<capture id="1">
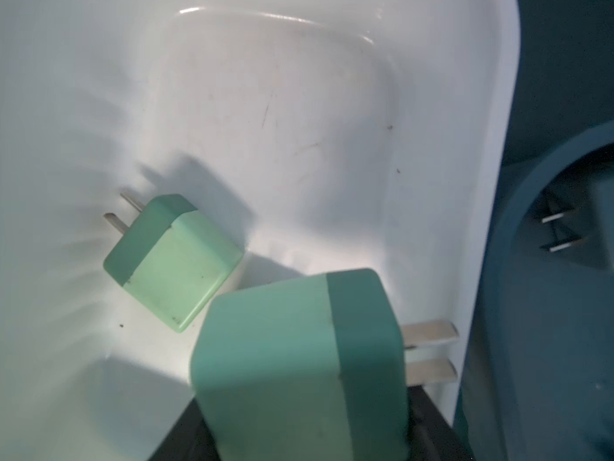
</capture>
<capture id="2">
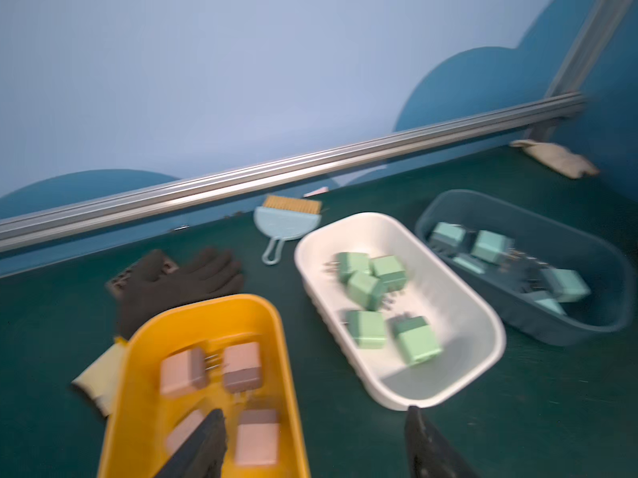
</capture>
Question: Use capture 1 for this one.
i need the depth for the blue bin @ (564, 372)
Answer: It's about 16.2 centimetres away.

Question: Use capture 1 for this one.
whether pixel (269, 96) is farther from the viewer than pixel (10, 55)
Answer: Yes.

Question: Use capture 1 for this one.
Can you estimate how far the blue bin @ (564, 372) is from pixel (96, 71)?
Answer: I'd say 25.8 centimetres.

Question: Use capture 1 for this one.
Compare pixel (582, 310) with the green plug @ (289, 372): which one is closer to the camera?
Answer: The green plug @ (289, 372) is in front.

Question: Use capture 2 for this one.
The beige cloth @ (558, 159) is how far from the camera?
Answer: The depth is 58.5 centimetres.

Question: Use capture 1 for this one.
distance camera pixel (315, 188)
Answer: It's roughly 15.1 centimetres from the lens.

